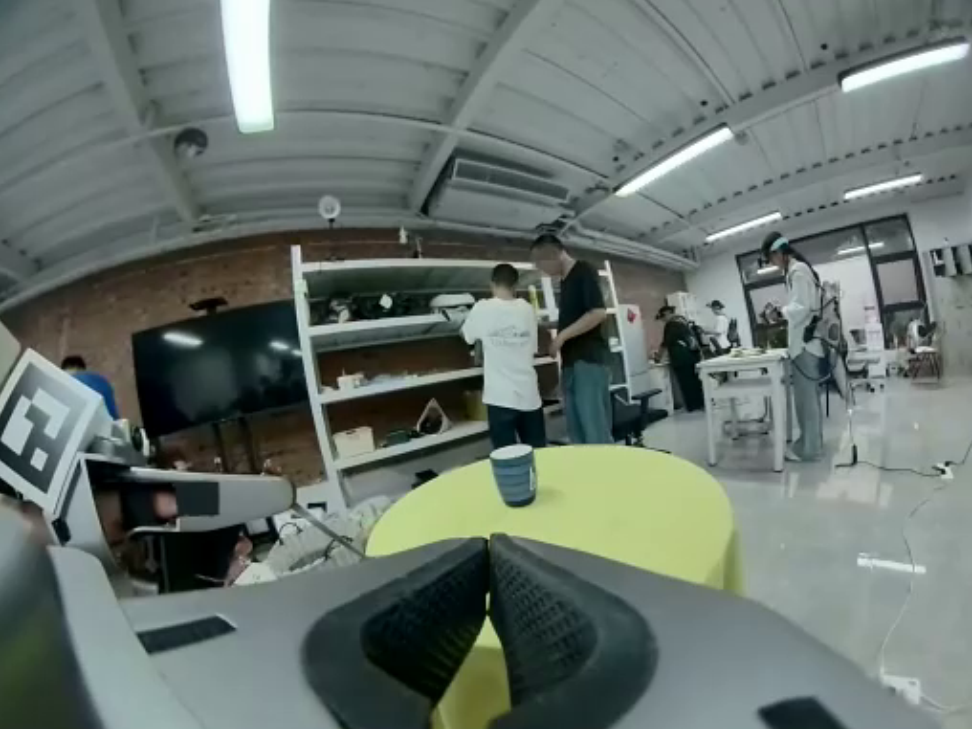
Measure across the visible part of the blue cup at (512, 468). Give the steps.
Real span ≈ 13.2 cm
Edges: (510, 447), (518, 505)
Span in the image = √((518 − 510)² + (505 − 447)²) = 59 px
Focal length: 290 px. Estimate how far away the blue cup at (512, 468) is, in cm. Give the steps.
Distance = focal length × real span ÷ span in the image = 290 × 13.2 ÷ 59 = 64.9 cm
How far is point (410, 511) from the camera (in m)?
0.725
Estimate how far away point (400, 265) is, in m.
2.458
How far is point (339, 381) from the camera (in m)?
2.281
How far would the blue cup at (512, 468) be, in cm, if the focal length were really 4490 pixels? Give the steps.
Distance = focal length × real span ÷ span in the image = 4490 × 13.2 ÷ 59 = 1004.5 cm
